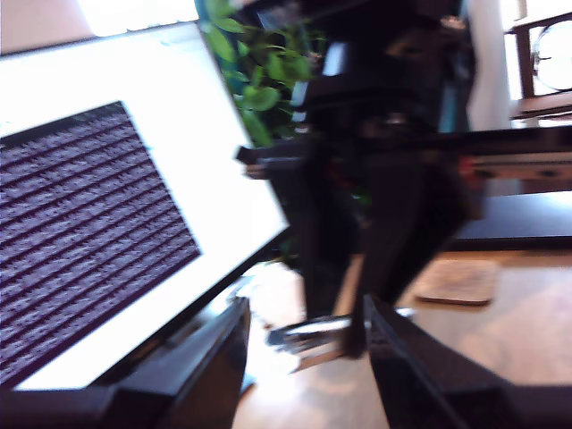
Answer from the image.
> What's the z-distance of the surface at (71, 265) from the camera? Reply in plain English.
About 15.9 inches from the camera.
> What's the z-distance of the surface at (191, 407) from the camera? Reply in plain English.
About 3.3 inches from the camera.
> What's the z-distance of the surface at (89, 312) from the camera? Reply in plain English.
About 16.2 inches from the camera.
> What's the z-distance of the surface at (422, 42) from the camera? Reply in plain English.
About 6.7 inches from the camera.
